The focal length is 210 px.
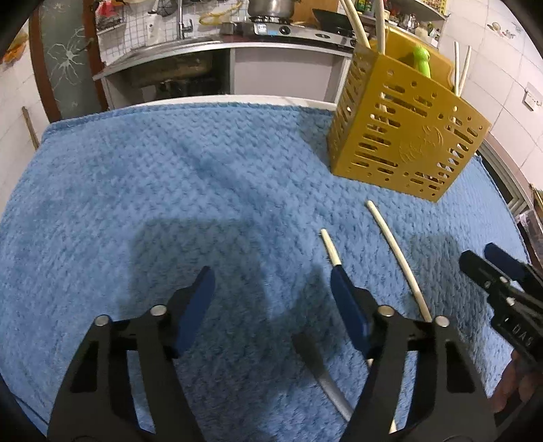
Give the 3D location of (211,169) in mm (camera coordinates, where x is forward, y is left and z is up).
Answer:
(185, 55, 43)

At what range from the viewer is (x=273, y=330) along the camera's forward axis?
116 millimetres

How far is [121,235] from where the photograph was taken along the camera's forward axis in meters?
0.14

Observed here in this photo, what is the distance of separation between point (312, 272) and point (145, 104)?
340 mm

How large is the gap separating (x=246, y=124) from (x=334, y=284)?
8.11 inches

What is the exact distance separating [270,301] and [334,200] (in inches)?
4.10

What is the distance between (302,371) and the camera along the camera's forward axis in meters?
0.10

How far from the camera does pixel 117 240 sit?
135mm

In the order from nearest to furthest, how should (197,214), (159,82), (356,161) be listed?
(197,214) → (356,161) → (159,82)

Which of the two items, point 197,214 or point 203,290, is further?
point 197,214

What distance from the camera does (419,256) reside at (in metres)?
0.16

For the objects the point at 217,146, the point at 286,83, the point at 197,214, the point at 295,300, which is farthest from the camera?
the point at 286,83

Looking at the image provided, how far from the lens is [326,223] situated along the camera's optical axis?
0.17 metres

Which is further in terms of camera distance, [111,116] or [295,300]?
[111,116]

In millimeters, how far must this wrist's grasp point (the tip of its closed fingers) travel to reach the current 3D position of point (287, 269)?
15

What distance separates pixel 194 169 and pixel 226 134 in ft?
0.21

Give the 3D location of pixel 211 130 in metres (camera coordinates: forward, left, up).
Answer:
(0.223, 0.069, 0.101)

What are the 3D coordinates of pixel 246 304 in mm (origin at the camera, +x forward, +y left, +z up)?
(124, 16, -56)

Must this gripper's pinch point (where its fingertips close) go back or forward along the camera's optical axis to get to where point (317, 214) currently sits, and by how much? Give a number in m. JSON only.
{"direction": "forward", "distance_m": 0.038}

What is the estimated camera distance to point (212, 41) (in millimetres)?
626

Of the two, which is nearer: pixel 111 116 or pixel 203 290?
pixel 203 290

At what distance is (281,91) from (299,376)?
113.3 cm

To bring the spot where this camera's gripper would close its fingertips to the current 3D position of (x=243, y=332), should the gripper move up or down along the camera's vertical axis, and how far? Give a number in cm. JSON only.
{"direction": "down", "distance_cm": 3.6}

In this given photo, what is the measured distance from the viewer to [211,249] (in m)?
0.14

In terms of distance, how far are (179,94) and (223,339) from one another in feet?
4.14

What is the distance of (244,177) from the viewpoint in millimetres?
184

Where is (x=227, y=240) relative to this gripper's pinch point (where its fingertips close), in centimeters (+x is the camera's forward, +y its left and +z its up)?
(1.7, 3.1, 1.8)
